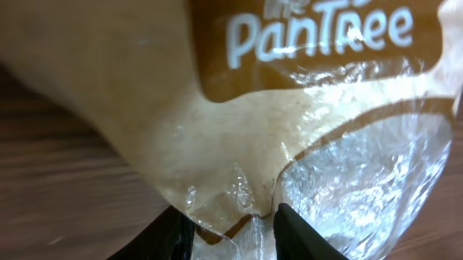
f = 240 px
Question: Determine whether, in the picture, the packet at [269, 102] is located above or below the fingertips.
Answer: above

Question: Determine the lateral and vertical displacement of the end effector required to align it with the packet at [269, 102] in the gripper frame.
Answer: right 1.7 cm, up 3.8 cm

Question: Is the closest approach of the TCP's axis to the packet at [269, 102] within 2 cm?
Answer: no

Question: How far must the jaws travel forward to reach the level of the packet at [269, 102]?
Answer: 2.6 cm

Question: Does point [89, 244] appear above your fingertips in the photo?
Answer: no

